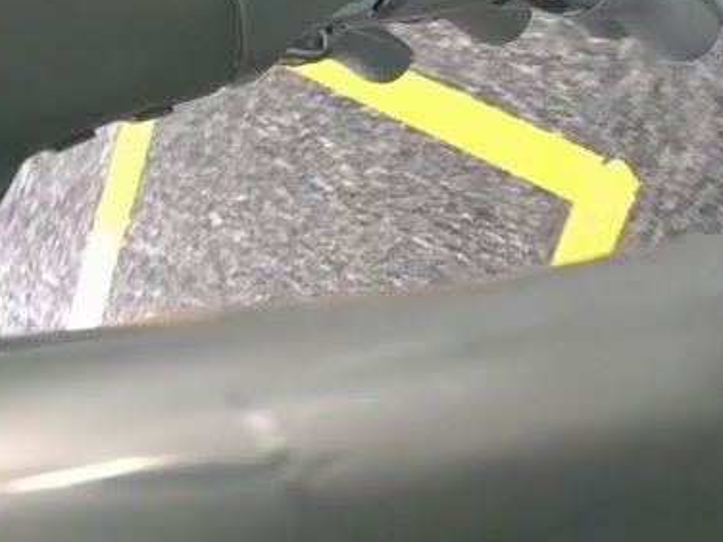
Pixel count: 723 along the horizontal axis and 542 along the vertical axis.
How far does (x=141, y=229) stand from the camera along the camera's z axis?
2.100ft

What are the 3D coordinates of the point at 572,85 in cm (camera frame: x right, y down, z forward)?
(12.1, -10.6, 45.9)

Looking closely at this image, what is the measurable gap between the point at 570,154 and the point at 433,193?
9.0 centimetres

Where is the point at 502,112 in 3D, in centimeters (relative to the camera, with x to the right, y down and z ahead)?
(8.4, -9.4, 48.2)

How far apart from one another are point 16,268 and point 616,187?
0.494 m

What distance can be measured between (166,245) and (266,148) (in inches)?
4.42

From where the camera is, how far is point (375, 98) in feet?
1.731

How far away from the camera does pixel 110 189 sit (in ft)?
2.140

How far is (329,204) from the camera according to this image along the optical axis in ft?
1.810

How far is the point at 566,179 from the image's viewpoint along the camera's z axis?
46.6cm

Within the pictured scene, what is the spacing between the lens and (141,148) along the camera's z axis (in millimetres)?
635

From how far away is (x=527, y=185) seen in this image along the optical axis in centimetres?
47.9

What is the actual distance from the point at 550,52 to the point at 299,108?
177 mm

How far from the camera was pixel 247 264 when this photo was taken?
0.591 m

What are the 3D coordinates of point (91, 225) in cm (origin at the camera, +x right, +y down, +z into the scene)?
(-20.1, -3.6, 66.6)

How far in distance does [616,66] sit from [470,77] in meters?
0.090

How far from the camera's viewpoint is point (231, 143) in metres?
0.590
